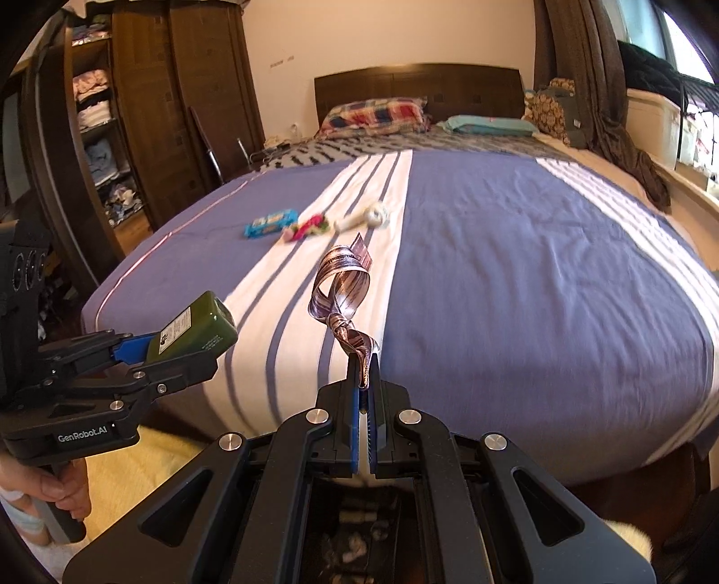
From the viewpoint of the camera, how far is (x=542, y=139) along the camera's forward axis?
3.686ft

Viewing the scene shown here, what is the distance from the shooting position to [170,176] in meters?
1.246

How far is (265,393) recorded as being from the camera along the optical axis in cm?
24.3

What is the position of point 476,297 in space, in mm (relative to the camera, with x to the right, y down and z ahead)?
(112, 1, 248)

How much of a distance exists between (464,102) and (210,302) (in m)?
2.018

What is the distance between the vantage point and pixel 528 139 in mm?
1118

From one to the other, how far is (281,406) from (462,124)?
1.601 meters

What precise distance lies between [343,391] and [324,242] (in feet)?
1.084

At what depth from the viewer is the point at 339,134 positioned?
145.4cm

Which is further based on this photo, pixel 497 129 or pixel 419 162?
pixel 497 129

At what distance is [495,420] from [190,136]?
1966 millimetres

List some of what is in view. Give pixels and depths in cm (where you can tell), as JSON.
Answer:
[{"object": "knotted brown striped ribbon", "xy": [342, 287], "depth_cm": 14.1}, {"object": "wardrobe", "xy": [148, 112]}]

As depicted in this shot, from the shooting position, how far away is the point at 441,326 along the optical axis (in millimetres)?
232

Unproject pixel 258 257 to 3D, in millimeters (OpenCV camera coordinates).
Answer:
(-155, -59, 403)

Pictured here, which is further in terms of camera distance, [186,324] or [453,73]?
[453,73]

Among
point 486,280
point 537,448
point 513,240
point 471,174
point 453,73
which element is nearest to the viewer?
point 537,448

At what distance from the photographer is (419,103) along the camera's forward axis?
4.729 ft

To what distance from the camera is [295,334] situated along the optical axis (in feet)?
0.836
